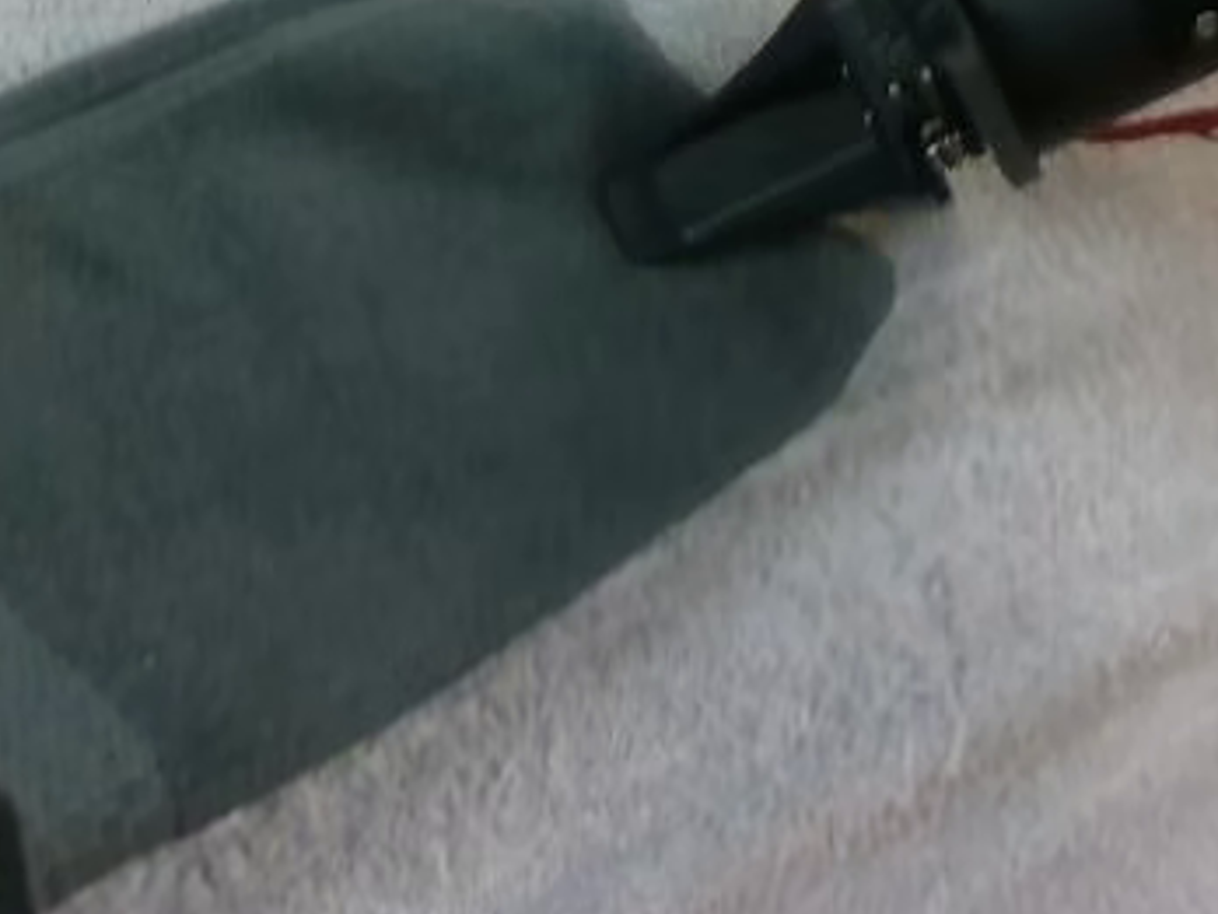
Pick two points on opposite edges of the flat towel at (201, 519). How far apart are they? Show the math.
True size: about 13.3 cm
Edge pixels: (14, 88), (308, 766)
Apparent size = sqrt((308 - 14)^2 + (766 - 88)^2) = 739 px
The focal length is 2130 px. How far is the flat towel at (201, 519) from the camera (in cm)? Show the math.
Depth = focal length * true size / apparent size = 2130 * 13.3 / 739 = 38.3 cm
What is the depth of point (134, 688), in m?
0.340
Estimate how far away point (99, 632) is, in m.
0.343
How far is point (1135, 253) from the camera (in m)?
0.494
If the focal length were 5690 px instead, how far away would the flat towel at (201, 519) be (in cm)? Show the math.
Depth = focal length * true size / apparent size = 5690 * 13.3 / 739 = 102.4 cm
